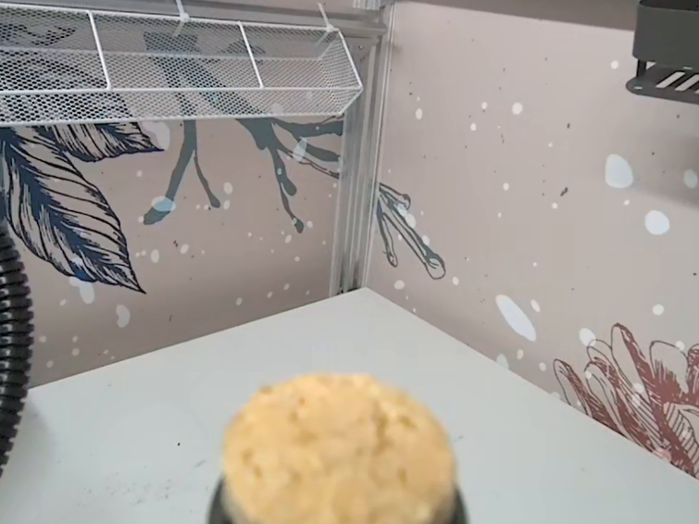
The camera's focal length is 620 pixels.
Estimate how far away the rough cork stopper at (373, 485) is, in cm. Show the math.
Actual size: about 2.2 cm
Edges: (225, 485), (455, 485)
Apparent size = 455 - 225 = 230 px
Depth = focal length * actual size / apparent size = 620 * 2.2 / 230 = 5.9 cm
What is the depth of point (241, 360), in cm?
70.1
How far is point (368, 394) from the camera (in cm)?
6.7
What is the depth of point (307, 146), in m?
0.852
